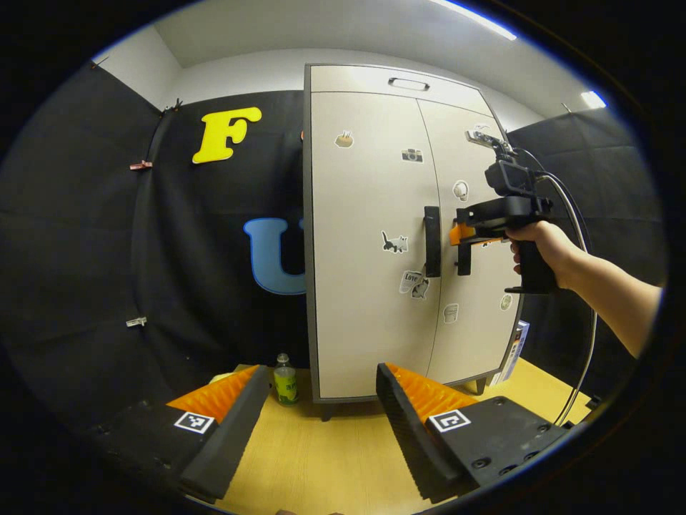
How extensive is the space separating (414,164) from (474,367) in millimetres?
570

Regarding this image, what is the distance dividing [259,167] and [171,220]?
16.28 inches

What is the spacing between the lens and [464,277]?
43.7 cm

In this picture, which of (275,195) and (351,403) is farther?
(275,195)

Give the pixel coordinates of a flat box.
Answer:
(514,351)

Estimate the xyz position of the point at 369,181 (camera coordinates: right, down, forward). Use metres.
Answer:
(0.053, -0.165, 0.416)

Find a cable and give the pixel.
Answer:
(591, 354)

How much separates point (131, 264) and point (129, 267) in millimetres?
17

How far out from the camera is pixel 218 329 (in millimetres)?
775

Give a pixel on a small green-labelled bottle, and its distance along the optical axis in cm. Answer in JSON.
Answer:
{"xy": [285, 381], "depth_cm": 55.3}

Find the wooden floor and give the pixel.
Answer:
(321, 458)

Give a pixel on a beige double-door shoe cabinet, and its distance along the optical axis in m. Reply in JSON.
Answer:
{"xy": [373, 236], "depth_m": 0.424}

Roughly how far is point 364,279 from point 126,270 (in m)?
0.857

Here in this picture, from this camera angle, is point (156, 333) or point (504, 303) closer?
point (504, 303)

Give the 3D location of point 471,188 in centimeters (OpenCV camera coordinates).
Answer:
(28.3, -16.8, 42.2)

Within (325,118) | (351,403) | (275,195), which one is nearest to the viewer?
(325,118)

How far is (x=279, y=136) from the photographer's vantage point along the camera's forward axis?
769mm

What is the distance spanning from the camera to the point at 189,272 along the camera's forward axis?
2.381 feet

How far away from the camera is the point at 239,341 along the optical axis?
79.8cm

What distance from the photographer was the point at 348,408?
1.788ft

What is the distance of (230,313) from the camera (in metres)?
0.779

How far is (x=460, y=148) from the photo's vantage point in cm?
41.8
